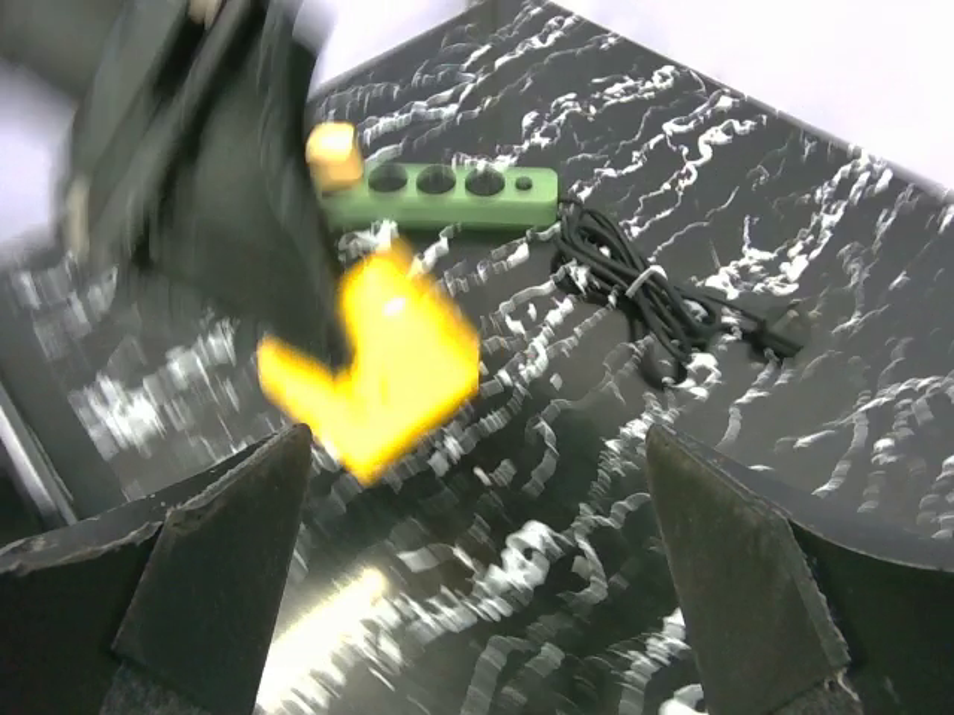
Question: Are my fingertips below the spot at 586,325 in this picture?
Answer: yes

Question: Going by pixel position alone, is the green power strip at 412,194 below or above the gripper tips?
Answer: above

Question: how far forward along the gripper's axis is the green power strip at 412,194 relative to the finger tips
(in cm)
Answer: 37.6

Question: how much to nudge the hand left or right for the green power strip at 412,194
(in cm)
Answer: 6.1 left

